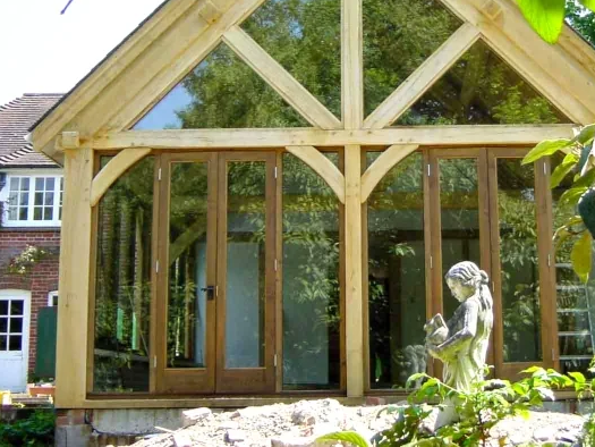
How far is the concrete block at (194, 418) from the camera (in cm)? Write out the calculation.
Opposite edges: (180, 419), (212, 414)
Actual span ≈ 27.6 cm
Span in pixels = √((212 − 180)² + (419 − 414)²) = 32 px
Focal length ≈ 1060 px
Depth = focal length × actual span ÷ span in pixels = 1060 × 27.6 ÷ 32 = 914.2 cm
